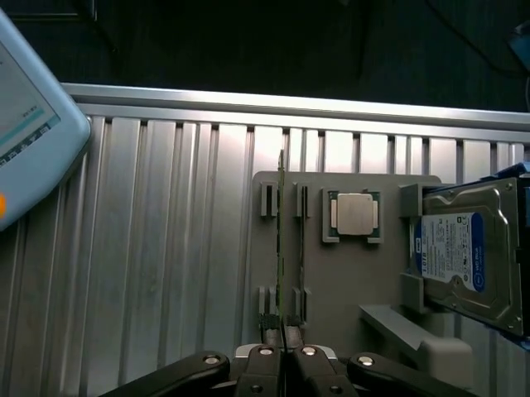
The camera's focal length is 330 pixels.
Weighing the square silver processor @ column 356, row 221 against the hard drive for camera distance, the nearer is the hard drive.
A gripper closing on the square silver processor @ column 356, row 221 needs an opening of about 4cm.
